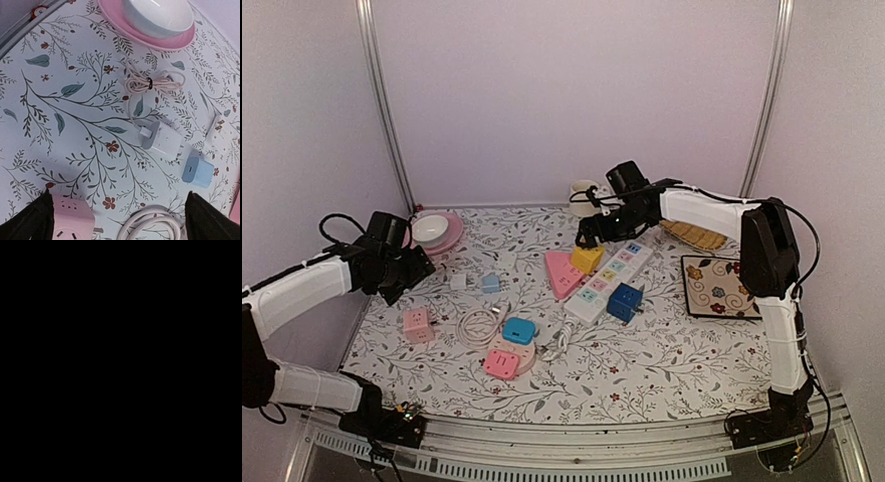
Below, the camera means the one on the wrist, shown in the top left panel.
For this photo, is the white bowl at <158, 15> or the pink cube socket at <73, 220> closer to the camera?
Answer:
The pink cube socket
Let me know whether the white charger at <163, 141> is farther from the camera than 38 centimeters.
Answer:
Nope
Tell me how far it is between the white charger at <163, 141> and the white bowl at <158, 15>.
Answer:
20.8 centimeters
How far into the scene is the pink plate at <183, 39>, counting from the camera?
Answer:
26.4 centimeters
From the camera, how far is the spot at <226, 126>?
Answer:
28.0 centimeters
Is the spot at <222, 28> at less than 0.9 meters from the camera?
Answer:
Yep
